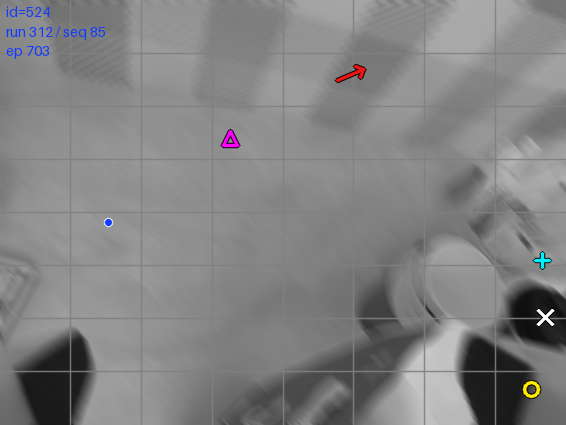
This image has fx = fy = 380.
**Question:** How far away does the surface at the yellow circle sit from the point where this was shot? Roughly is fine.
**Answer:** 7cm

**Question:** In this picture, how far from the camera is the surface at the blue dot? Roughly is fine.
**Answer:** 42cm

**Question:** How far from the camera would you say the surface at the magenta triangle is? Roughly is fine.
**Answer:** 53cm

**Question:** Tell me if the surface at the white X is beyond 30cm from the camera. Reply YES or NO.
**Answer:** YES

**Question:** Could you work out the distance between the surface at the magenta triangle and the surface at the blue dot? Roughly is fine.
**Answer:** 20cm

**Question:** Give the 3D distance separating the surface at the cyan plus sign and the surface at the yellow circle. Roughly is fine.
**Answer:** 31cm

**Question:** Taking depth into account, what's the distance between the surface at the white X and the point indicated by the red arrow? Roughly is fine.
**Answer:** 37cm

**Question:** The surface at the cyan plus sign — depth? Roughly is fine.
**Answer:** 33cm

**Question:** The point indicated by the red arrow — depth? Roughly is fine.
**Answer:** 51cm

